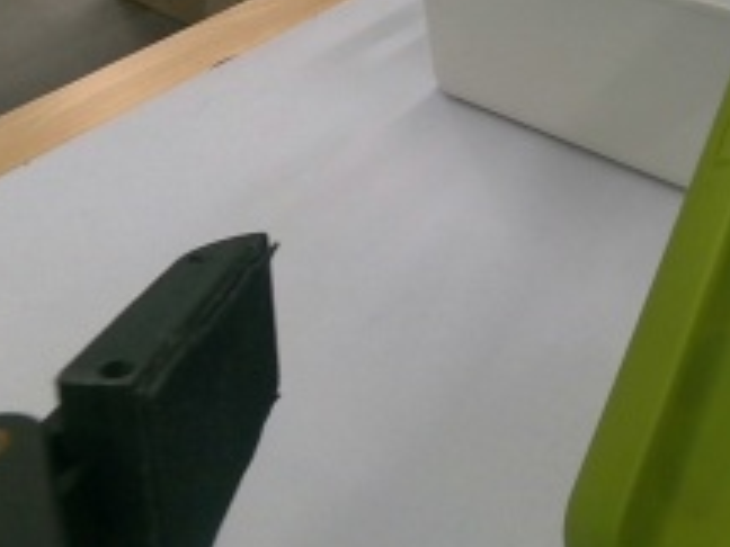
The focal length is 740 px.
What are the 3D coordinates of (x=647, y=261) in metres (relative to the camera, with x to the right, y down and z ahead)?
(0.118, -0.005, 0.295)

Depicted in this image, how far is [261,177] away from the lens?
1.202 ft

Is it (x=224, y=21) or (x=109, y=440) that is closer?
(x=109, y=440)

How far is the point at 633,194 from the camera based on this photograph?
324 millimetres

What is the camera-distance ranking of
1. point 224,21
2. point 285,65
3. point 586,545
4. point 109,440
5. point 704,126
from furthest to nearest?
point 224,21
point 285,65
point 704,126
point 586,545
point 109,440

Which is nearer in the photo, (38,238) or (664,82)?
(664,82)

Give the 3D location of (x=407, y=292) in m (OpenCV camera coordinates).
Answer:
(0.018, 0.007, 0.301)

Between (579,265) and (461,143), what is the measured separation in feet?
0.335

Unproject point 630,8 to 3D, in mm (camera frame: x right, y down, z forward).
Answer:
(106, -106, 278)

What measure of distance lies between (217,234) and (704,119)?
0.712ft

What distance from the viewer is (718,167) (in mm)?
138

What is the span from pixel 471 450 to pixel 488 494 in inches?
0.65

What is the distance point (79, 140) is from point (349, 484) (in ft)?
0.852

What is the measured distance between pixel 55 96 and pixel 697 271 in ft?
1.488

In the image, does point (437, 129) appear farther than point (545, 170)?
Yes

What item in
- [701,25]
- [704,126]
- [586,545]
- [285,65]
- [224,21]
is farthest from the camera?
[224,21]

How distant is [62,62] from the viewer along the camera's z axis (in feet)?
5.882

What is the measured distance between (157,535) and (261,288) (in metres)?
0.033

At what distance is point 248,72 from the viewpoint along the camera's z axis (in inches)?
17.34

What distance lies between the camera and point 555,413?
0.823ft

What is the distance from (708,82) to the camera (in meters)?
0.273

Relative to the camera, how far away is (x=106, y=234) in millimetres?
350

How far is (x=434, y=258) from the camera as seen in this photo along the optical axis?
1.025 ft
